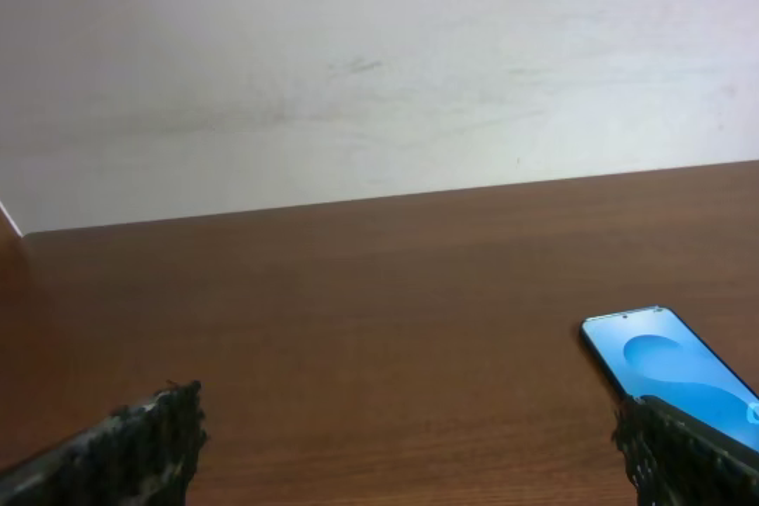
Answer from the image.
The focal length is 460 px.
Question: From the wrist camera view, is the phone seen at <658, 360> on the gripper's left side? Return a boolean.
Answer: false

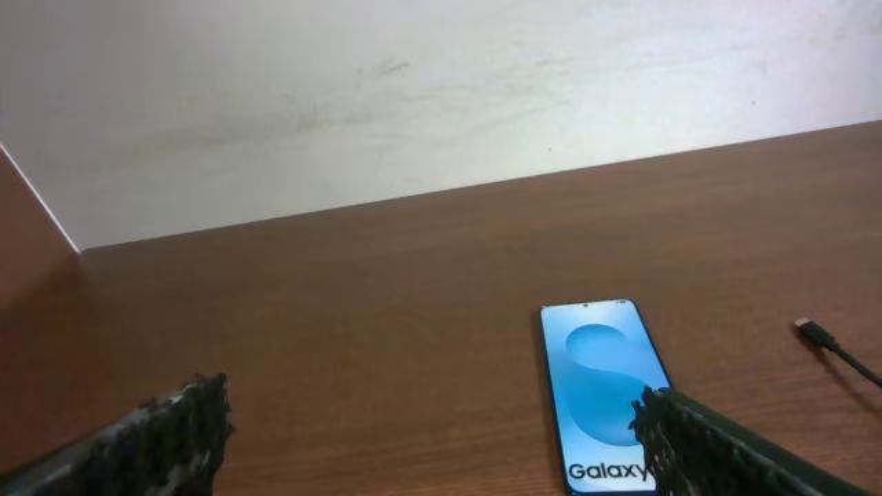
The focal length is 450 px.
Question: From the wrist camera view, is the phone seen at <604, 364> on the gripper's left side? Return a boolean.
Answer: false

